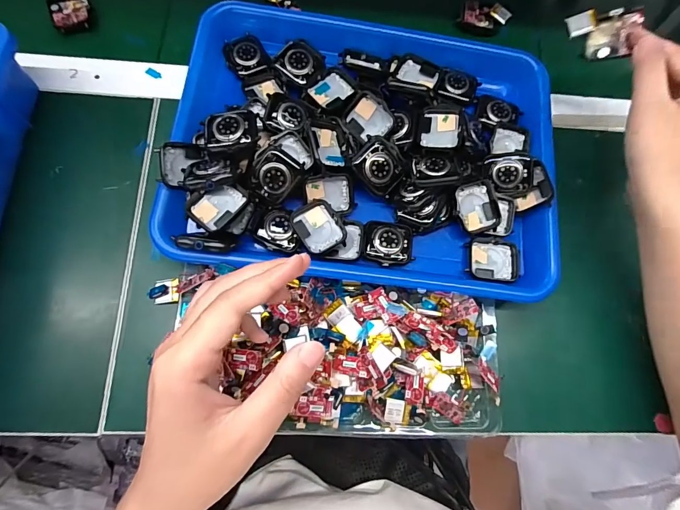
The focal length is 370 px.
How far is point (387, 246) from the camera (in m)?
0.308
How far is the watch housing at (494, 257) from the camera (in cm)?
31.8
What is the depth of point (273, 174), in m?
0.291
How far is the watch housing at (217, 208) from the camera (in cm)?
28.2
